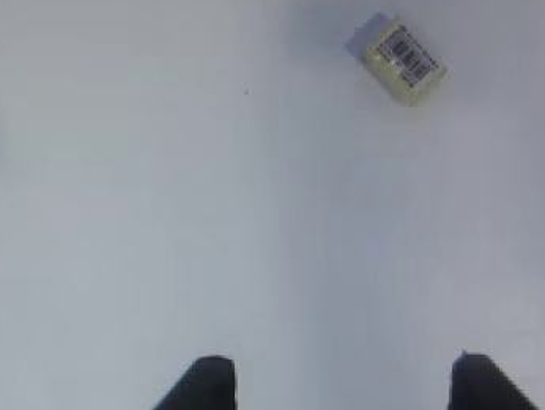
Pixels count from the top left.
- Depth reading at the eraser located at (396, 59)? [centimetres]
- Approximately 32.1 cm.
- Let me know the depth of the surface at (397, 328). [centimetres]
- About 33.6 cm from the camera.
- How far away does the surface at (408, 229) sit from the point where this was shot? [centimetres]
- The camera is 33.6 cm from the surface at (408, 229).
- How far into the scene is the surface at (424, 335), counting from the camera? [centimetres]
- About 33.7 cm from the camera.
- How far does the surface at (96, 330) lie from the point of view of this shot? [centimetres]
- The camera is 32.5 cm from the surface at (96, 330).
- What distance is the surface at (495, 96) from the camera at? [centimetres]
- 33.9 cm from the camera.
